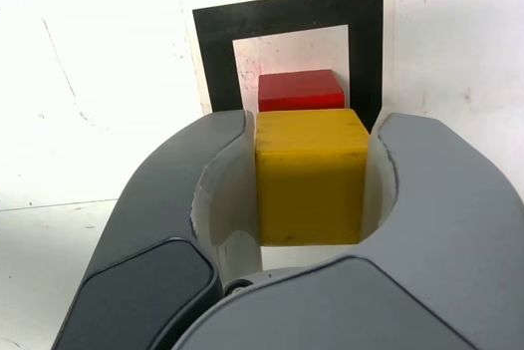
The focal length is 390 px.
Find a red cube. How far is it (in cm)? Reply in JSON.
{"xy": [301, 91], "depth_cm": 18.5}
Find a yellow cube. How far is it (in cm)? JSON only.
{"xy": [311, 175], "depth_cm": 11.7}
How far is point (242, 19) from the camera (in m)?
0.203
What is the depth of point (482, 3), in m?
0.197
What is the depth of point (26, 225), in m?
0.270
